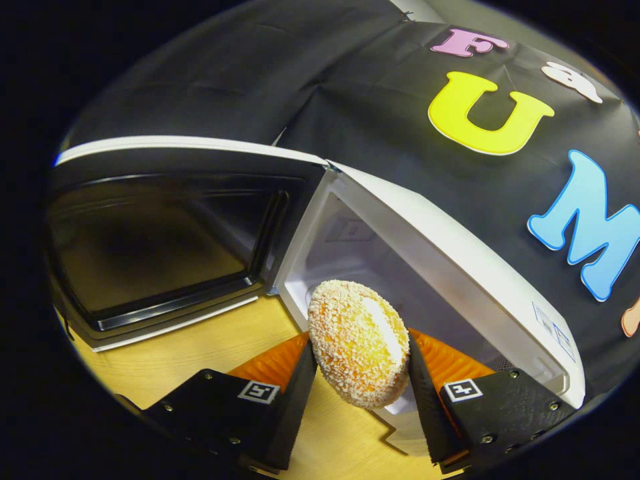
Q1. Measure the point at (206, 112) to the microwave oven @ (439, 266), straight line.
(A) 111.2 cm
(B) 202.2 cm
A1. (A)

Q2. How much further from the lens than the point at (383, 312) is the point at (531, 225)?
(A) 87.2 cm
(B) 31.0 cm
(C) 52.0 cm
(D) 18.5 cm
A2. (D)

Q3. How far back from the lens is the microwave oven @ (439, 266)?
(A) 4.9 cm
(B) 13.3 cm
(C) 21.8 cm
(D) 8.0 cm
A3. (B)

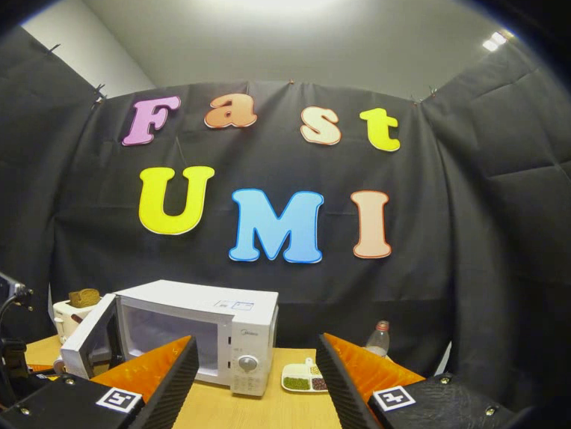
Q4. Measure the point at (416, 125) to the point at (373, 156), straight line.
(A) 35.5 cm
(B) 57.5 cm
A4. (A)

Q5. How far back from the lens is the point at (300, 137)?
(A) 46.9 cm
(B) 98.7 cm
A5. (B)

